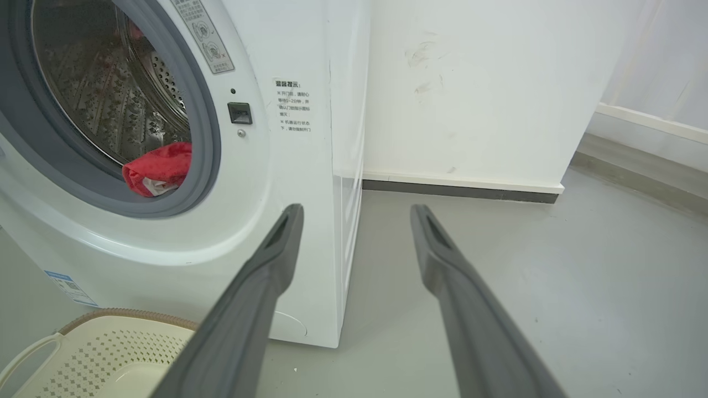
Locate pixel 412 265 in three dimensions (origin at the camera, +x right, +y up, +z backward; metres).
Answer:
(0.167, -0.192, -0.742)

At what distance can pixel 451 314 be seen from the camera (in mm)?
75

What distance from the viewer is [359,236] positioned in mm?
832

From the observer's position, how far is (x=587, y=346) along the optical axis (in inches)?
21.94

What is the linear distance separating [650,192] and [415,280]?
108.0 cm

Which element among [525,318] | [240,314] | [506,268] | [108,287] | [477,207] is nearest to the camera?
[240,314]

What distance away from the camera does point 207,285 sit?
1.482 ft

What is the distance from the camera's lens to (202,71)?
0.880ft

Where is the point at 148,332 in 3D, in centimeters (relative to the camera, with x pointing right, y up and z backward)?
(-35.9, -24.4, -46.7)

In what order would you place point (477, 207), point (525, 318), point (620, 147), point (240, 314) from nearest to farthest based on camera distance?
point (240, 314) < point (525, 318) < point (477, 207) < point (620, 147)

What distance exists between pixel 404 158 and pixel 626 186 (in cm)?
94.8

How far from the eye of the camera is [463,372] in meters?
0.065

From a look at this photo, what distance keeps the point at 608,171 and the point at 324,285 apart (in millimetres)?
1338

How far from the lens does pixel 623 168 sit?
106.4 centimetres

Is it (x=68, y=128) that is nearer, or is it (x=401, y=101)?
(x=68, y=128)

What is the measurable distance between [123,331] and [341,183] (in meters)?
0.485

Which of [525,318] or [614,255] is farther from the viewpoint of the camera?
[614,255]

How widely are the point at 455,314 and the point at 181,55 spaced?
31.8 cm

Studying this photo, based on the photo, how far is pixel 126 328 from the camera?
466mm

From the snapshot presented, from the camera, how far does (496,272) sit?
0.723 m

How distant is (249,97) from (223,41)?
0.053m

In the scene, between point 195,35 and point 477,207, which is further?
point 477,207

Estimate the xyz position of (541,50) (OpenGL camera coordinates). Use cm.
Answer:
(50.0, 38.3, -69.8)
